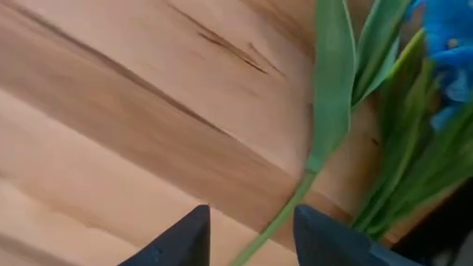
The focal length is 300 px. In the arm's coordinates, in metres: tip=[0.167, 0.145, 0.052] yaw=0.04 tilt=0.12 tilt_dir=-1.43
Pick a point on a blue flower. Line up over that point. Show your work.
Blue flower: at (471, 26)
Going straight down, the gripper lands at: (246, 143)
Offset right in the picture ≈ 0.091 m
Offset up in the picture ≈ 0.061 m
Picture right, in the arm's axes = (cos(yaw), sin(yaw)) = (cos(0.04), sin(0.04)) = (0.999, 0.040)
Picture up, in the arm's axes = (-sin(yaw), cos(yaw)) = (-0.040, 0.999)
Move = offset right × picture right + offset up × picture up = 0.091 × (0.999, 0.040) + 0.061 × (-0.040, 0.999) = (0.088, 0.065) m
New position = tip + move = (0.167, 0.145) + (0.088, 0.065) = (0.255, 0.210) m
Length of the move = √(0.088² + 0.065²) = 0.109 m
Lined up before the move (within 0.02 m)? 0.109 ≥ 0.02, so no
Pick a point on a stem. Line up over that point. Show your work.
Stem: at (309, 176)
Going straight down, the gripper lands at: (246, 143)
Offset right in the picture ≈ 0.039 m
Offset up in the picture ≈ -0.023 m
Picture right, in the arm's axes = (cos(yaw), sin(yaw)) = (cos(0.04), sin(0.04)) = (0.999, 0.040)
Picture up, in the arm's axes = (-sin(yaw), cos(yaw)) = (-0.040, 0.999)
Move = offset right × picture right + offset up × picture up = 0.039 × (0.999, 0.040) + (-0.023) × (-0.040, 0.999) = (0.040, -0.021) m
New position = tip + move = (0.167, 0.145) + (0.040, -0.021) = (0.207, 0.124) m
Length of the move = √(0.040² + (-0.021)²) = 0.045 m
Lined up before the move (within 0.02 m)? 0.045 ≥ 0.02, so no
